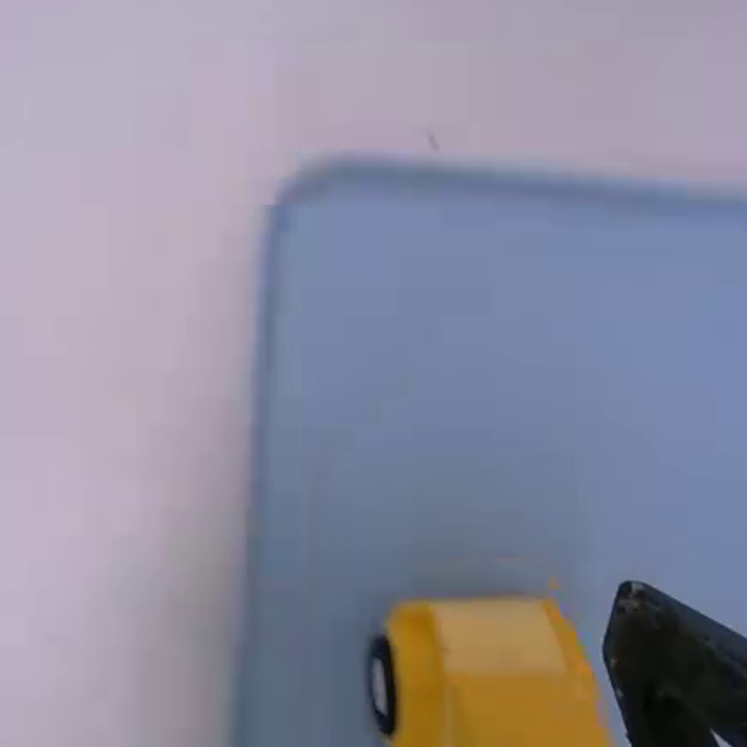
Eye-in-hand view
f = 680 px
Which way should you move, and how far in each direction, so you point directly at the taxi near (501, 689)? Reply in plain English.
Getting the TCP in line with the taxi near (501, 689) takes 55 mm to the right and 70 mm down.

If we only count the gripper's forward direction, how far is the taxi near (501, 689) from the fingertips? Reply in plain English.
The fingertips would draw level with the taxi near (501, 689) after a forward move of 47 mm.

